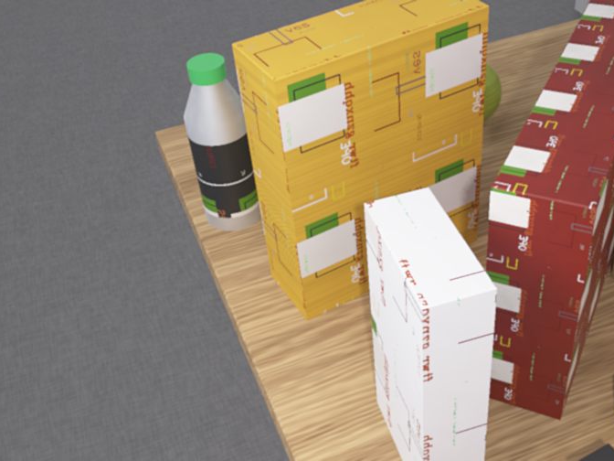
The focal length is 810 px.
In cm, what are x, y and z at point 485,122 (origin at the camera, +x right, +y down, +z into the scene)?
(18.3, -11.1, 81.7)

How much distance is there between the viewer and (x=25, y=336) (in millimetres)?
1821

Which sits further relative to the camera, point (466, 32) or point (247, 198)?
point (247, 198)

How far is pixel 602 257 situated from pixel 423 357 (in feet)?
0.675

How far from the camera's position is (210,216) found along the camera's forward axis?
0.720m

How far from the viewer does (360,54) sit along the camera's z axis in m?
0.513

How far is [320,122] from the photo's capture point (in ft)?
1.728

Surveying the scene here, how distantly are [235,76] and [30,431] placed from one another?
4.626 feet

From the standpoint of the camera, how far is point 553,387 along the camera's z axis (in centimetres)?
51.5

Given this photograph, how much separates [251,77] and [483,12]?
0.542 feet

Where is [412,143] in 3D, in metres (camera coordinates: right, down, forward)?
(0.076, -0.063, 0.579)

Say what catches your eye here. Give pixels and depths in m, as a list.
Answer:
- box (428, 329): 0.392 m
- bottle (220, 146): 0.664 m

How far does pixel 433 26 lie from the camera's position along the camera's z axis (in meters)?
0.531

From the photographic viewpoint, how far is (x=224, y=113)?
652 millimetres

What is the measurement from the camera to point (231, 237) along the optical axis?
0.714m

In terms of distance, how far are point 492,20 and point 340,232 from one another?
2.406 meters

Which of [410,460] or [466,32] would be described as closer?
[410,460]
